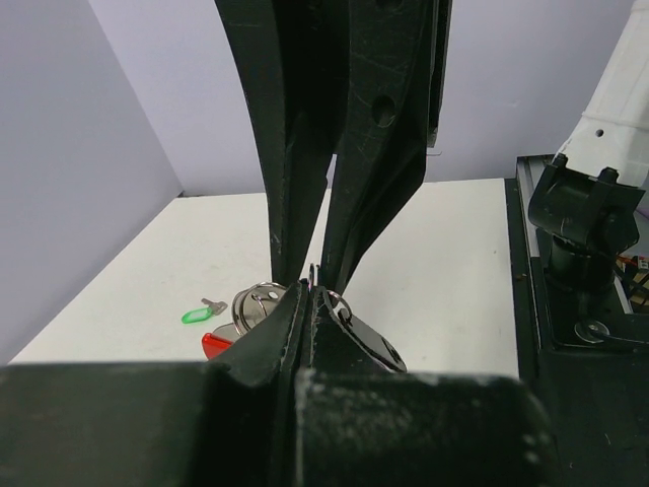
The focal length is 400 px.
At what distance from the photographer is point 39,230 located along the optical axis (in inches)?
25.51

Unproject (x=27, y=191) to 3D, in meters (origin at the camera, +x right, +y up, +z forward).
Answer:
(-0.472, 0.091, 0.632)

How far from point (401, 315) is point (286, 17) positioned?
0.409 m

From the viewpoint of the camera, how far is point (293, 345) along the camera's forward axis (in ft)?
0.290

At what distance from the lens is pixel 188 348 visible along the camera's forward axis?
531 mm

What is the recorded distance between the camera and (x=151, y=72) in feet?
2.595

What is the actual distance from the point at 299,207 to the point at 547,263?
42.5 cm

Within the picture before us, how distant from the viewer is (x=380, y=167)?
14.9 cm

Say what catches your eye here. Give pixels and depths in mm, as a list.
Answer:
- green key (193, 316): 577 mm

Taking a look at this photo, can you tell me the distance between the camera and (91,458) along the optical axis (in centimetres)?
2.9

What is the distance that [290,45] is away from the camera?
13.2cm

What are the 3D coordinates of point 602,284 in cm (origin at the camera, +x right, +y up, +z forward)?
(30.4, -4.0, 42.7)

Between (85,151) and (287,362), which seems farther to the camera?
(85,151)

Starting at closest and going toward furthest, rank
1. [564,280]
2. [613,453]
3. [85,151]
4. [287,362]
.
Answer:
1. [287,362]
2. [613,453]
3. [564,280]
4. [85,151]

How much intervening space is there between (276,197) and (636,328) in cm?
42.5

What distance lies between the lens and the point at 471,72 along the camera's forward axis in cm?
62.5

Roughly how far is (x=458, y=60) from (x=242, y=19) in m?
0.588

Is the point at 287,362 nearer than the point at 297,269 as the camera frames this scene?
Yes
